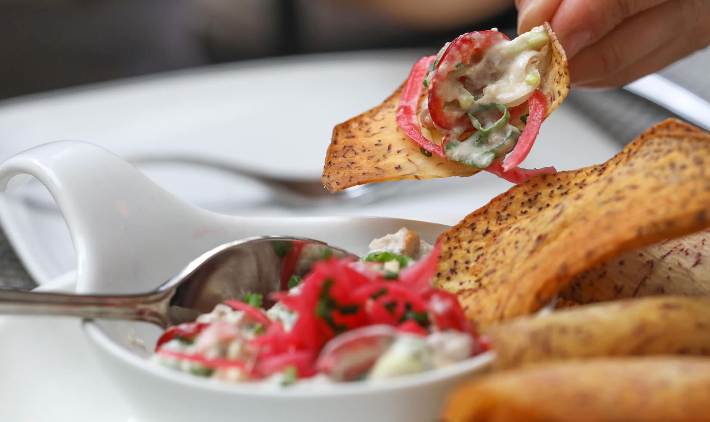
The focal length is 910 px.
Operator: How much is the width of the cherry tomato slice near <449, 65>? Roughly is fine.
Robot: 2cm
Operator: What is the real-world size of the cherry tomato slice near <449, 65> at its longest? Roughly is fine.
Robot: 3cm
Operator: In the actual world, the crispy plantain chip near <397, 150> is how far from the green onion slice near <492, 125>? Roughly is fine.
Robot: 3cm
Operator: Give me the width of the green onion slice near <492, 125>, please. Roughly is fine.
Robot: 1cm
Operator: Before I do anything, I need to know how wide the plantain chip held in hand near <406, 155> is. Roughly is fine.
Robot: 4cm
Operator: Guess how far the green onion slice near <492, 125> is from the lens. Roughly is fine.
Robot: 29cm
